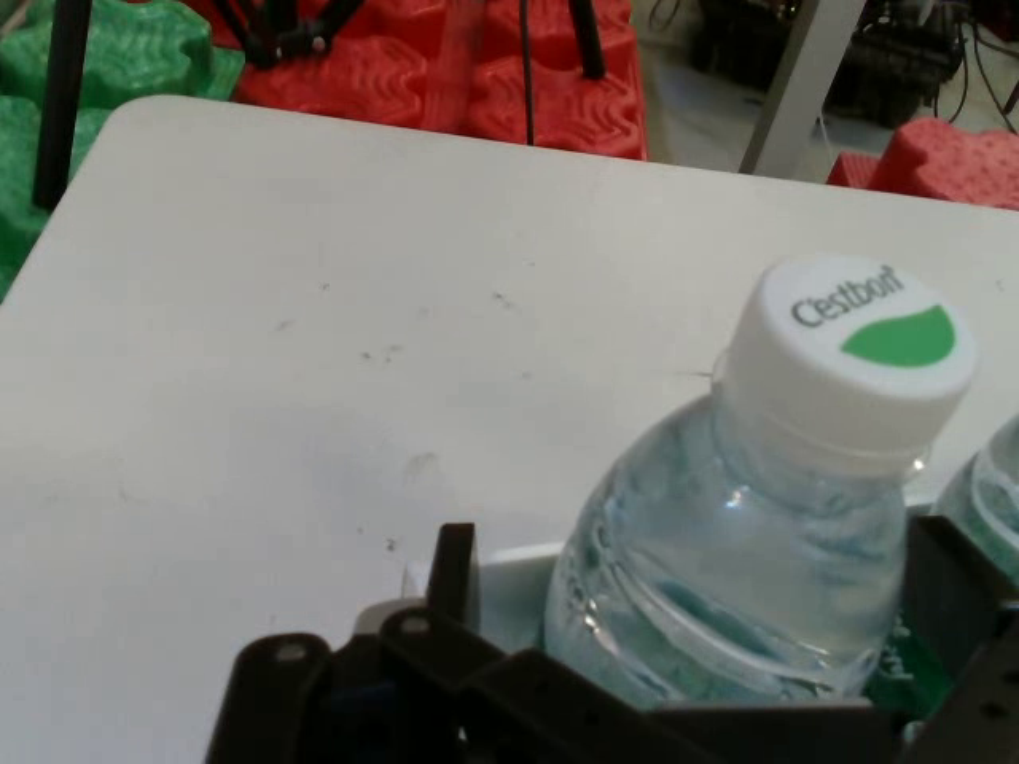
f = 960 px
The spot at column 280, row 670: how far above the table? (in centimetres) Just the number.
15.7
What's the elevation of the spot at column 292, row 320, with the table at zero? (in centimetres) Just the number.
0.0
